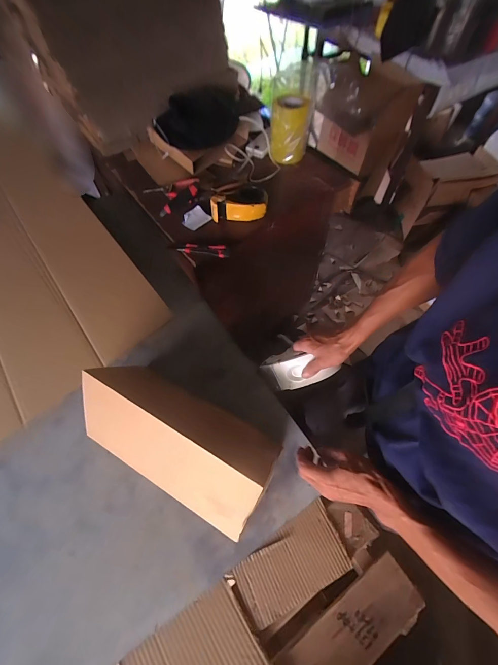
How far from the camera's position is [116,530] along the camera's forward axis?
0.584 m

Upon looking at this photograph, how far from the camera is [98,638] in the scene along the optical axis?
49.0 centimetres

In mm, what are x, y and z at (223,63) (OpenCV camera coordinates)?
(-117, -1229, 1349)

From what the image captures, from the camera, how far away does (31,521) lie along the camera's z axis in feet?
1.902

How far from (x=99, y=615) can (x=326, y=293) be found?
1780mm

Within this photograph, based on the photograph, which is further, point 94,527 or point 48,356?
point 48,356

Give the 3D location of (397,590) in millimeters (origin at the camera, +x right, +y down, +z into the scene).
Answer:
(272, 472, 540)

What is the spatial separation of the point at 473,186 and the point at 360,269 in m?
0.723

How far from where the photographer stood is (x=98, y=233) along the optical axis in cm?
85.8

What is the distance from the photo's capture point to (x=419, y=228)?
1.875 metres

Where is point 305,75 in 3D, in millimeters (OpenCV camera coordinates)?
(209, -956, 1097)

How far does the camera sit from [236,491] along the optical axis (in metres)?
0.484

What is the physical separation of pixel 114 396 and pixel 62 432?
0.237 m

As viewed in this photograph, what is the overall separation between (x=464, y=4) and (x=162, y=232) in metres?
1.495

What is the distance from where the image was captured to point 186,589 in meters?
0.531

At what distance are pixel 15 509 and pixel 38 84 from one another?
2.205 meters

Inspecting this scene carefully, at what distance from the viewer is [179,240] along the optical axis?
3.053 ft

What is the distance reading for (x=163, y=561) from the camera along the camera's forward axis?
1.815ft

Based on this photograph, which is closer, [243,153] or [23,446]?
[23,446]

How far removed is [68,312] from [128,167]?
0.709 meters

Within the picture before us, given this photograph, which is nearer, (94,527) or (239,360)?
(94,527)

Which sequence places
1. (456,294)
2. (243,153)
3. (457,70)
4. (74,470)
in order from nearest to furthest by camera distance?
(456,294)
(74,470)
(243,153)
(457,70)

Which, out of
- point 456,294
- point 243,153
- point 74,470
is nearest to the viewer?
point 456,294
